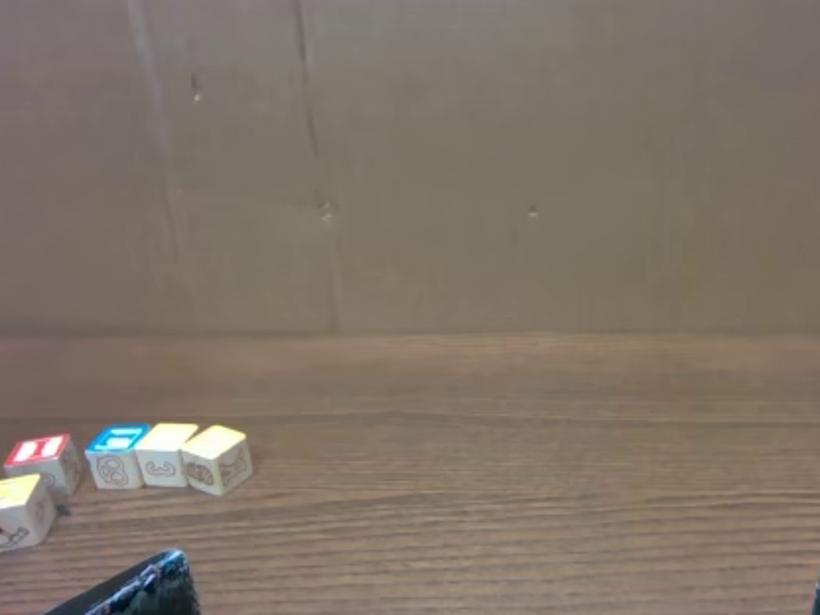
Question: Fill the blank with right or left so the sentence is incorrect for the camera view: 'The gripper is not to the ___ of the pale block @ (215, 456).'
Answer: right

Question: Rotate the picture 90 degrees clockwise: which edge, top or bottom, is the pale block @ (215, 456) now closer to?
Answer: top

